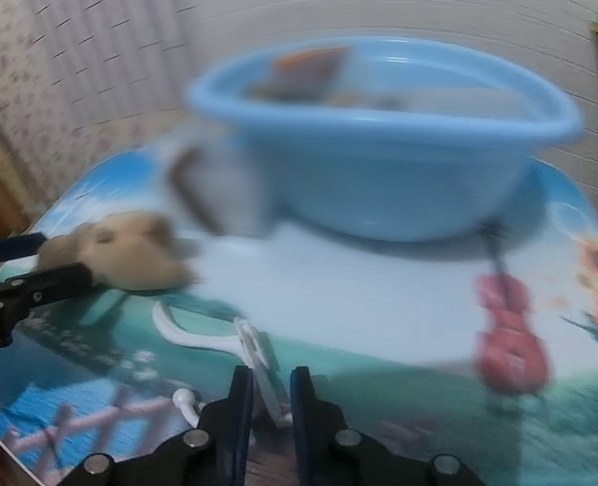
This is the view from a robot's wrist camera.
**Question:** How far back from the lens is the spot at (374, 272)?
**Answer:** The spot at (374, 272) sits about 7.0 inches away.

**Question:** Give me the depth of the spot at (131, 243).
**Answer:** Somewhere near 6.6 inches.

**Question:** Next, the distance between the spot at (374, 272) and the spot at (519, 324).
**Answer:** Around 3.5 inches.

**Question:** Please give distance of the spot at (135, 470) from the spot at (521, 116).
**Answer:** They're about 7.5 inches apart.

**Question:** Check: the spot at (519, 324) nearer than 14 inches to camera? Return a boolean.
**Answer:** True

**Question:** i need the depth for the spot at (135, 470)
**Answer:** It's roughly 2.2 inches from the lens.

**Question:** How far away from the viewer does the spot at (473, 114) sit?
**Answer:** Estimated at 4.6 inches.

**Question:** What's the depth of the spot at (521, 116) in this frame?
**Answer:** Roughly 4.5 inches from the viewpoint.

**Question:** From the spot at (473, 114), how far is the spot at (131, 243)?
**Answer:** approx 7.3 inches

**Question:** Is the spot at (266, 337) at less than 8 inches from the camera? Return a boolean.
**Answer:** True

